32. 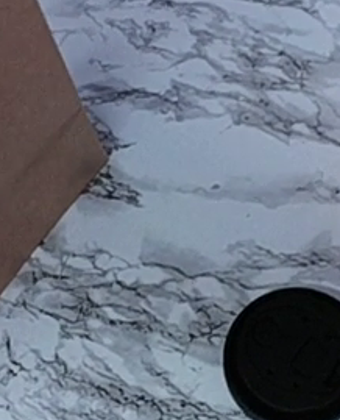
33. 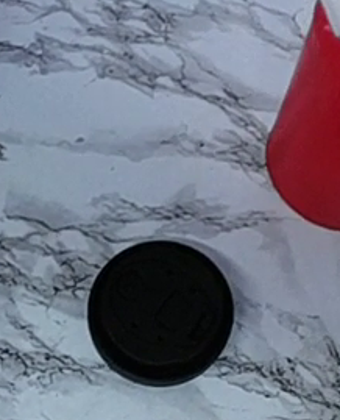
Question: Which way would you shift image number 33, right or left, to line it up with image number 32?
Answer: right

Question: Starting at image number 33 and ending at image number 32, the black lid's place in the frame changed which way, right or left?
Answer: right

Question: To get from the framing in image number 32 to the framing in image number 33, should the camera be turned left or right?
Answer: right

